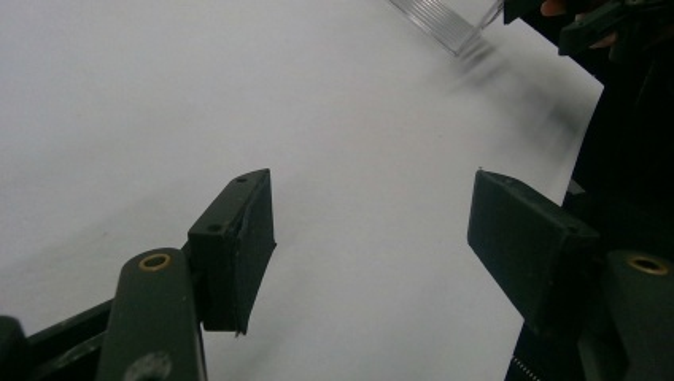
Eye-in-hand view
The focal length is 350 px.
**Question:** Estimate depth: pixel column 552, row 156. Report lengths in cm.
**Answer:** 33.0

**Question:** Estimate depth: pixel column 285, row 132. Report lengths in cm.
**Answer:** 21.6

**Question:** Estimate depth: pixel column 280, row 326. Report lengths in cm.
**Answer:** 15.5

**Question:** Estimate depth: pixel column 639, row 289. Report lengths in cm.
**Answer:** 6.1

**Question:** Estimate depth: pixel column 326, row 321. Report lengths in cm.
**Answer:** 16.4

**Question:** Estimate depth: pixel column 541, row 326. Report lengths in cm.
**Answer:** 7.9

